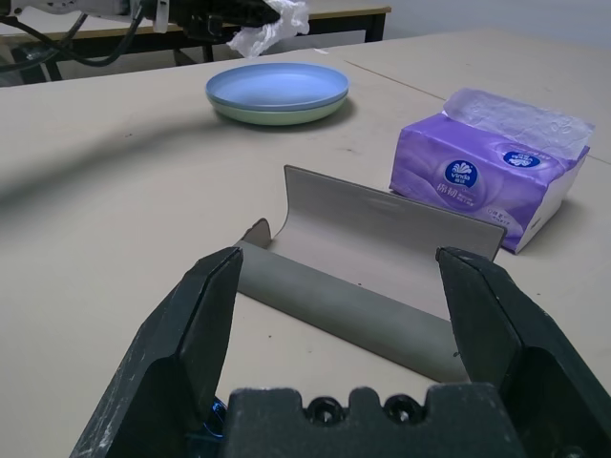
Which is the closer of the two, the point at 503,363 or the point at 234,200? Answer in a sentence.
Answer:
For the point at 503,363 versus the point at 234,200, closer to the camera is the point at 503,363.
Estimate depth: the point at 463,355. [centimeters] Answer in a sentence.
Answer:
The image puts the point at 463,355 at a depth of 10.3 cm.
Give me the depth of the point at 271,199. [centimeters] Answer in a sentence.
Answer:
From the lens, the point at 271,199 is about 33.7 cm away.
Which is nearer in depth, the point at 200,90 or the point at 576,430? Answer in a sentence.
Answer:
When the point at 200,90 and the point at 576,430 are compared by distance to the camera, the closer is the point at 576,430.
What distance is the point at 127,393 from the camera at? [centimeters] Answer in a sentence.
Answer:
Relative to the camera, the point at 127,393 sits at a depth of 6.8 cm.
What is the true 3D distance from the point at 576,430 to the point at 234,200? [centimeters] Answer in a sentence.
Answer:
As the crow flies, the point at 576,430 to the point at 234,200 is 29.4 cm.
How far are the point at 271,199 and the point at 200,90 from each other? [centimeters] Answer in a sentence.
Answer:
As the crow flies, the point at 271,199 to the point at 200,90 is 33.2 cm.
